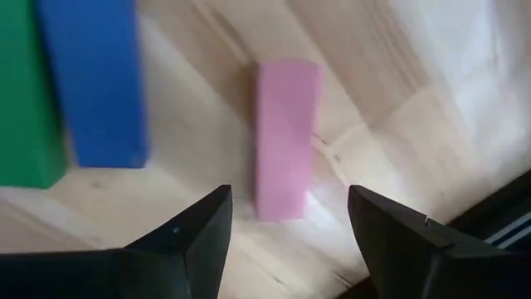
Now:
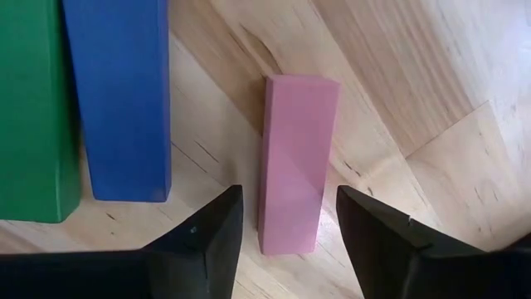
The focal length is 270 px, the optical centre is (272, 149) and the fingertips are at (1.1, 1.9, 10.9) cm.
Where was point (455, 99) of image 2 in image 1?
[413, 72]
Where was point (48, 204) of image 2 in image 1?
[34, 171]
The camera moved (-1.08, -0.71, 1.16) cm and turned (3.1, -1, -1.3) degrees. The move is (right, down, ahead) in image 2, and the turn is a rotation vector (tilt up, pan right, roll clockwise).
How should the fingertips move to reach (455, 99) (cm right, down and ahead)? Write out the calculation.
Match in image 1: (413, 72)
Lens distortion: small
With the camera's turn undone = (413, 72) rotated by (-3.1, 1, 1.3) degrees = (419, 90)
Disparity in x = 419 - 455 = -36 px
Pixels from centre = 419 - 272 = 147 px
Depth = (focal length * move right - pixels from centre * move ahead) / disparity = (270 * (-1.08) - 147 * 1.16) / (-36) = (-291.6 - 170.52) / (-36) = -462.12 / (-36) = 12.8 cm
Right of the camera = (x - centre x) * depth / focal length = (455 - 272) * 12.8 / 270 = 8.7 cm
Down from the camera = (y - centre y) * depth / focal length = (99 - 149) * 12.8 / 270 = -2.4 cm
Offset = (right, down, depth) - fingertips = (8.7, -2.4, 12.8) - (1.1, 1.9, 10.9) = (7.6, -4.3, 1.9) cm
Between the fingers? no
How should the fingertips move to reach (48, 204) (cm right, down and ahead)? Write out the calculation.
Match in image 1: (34, 171)
Lens distortion: small
With the camera's turn undone = (34, 171) rotated by (-3.1, 1, 1.3) degrees = (40, 180)
Disparity in y = 180 - 204 = -24 px
Pixels from centre = 180 - 149 = 31 px
Depth = (focal length * move down - pixels from centre * move ahead) / disparity = (270 * (-0.71) - 31 * 1.16) / (-24) = (-191.7 - 35.96) / (-24) = -227.66 / (-24) = 9.5 cm
Right of the camera = (x - centre x) * depth / focal length = (48 - 272) * 9.5 / 270 = -7.9 cm
Down from the camera = (y - centre y) * depth / focal length = (204 - 149) * 9.5 / 270 = 1.9 cm
Offset = (right, down, depth) - fingertips = (-7.9, 1.9, 9.5) - (1.1, 1.9, 10.9) = (-9.0, 0.0, -1.4) cm
Between the fingers? no
